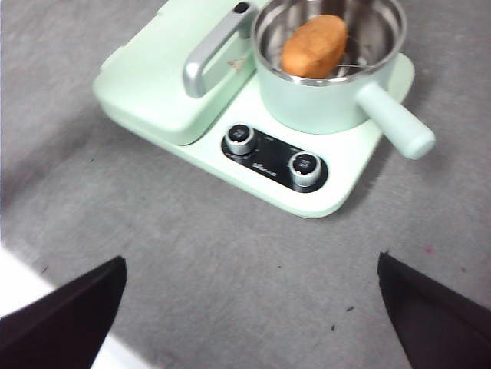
what in-plane offset gets the end effector aligned with the orange-brown potato in the wrist cam view 63 mm to the right; 75 mm up.
Describe the move, relative to the hand, that would put the fingertips at the steamer. 75 mm to the right; 23 mm up; 253 mm forward.
Need depth of the orange-brown potato from the camera. 354 mm.
